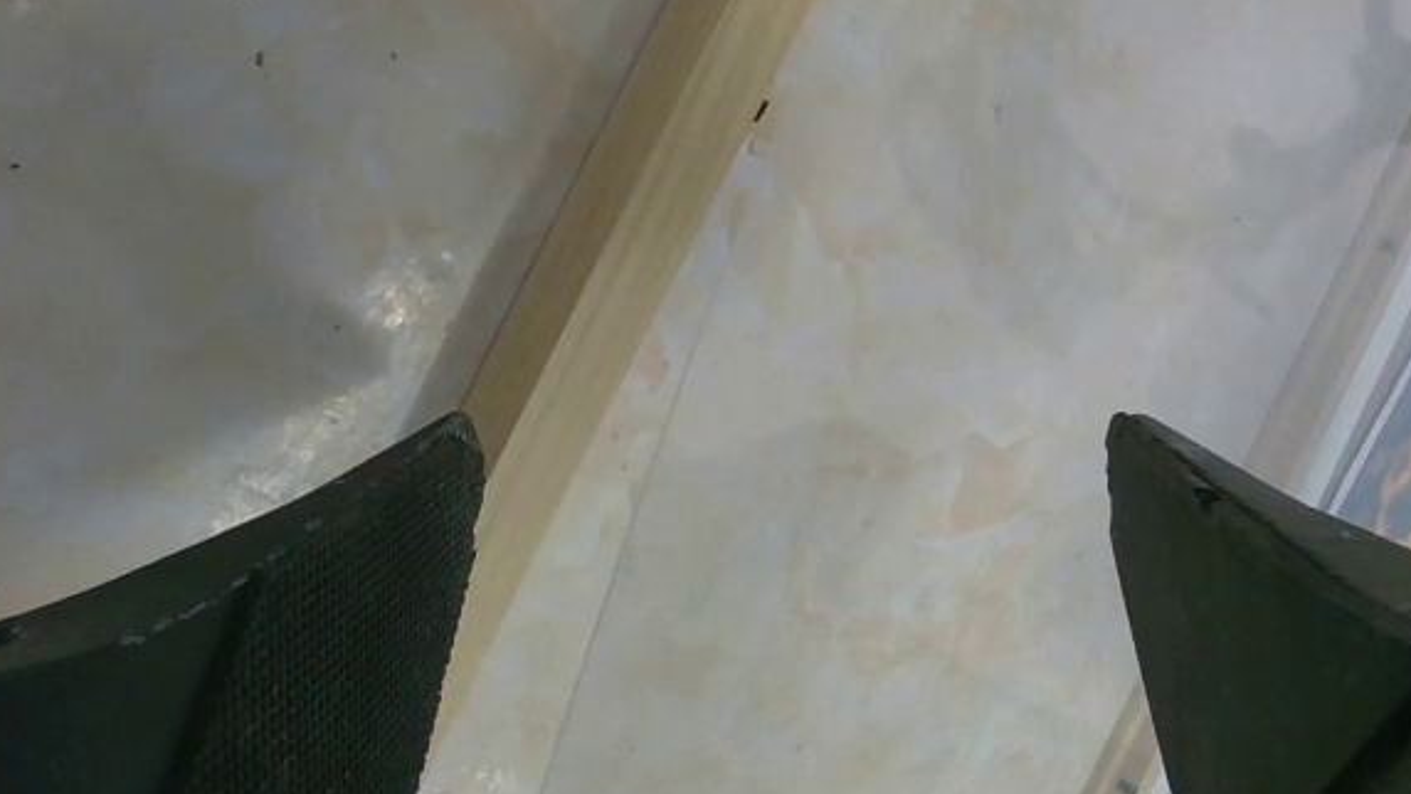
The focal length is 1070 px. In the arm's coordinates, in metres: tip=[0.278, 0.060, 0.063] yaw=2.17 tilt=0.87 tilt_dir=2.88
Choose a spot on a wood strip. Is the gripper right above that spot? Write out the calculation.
Wood strip: pixel (627, 225)
Where the gripper would land: (623, 354)
Error right in the image ~ 0.000 m
Error up in the image ~ 0.023 m
Image right, in the arm's axes = (cos(yaw), sin(yaw)) = (cos(2.17), sin(2.17)) = (-0.564, 0.826)
Image up, in the arm's axes = (-sin(yaw), cos(yaw)) = (-0.826, -0.564)
Move = error right * image right + error up * image up = 0.000 * (-0.564, 0.826) + 0.023 * (-0.826, -0.564) = (-0.019, -0.013) m
Goal = tip + move = (0.278, 0.060) + (-0.019, -0.013) = (0.259, 0.047) m
Distance to move = sqrt((-0.019)**2 + (-0.013)**2) = 0.023 m
Lined up (within 0.02 m)? 0.023 >= 0.02, so no
